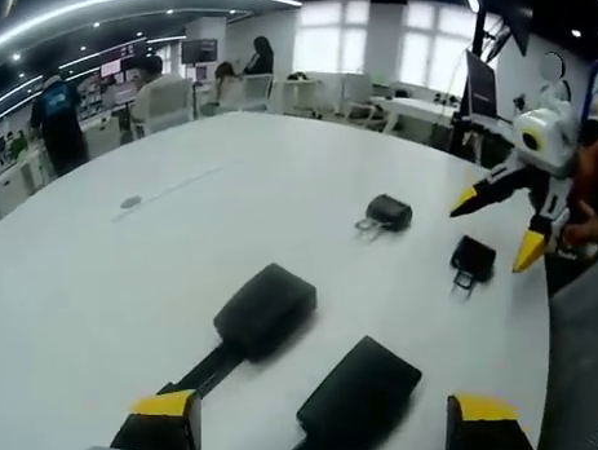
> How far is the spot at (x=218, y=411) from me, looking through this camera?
14.4 centimeters
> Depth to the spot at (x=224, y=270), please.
26.1 centimeters
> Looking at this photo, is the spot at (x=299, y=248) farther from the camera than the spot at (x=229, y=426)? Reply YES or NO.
YES
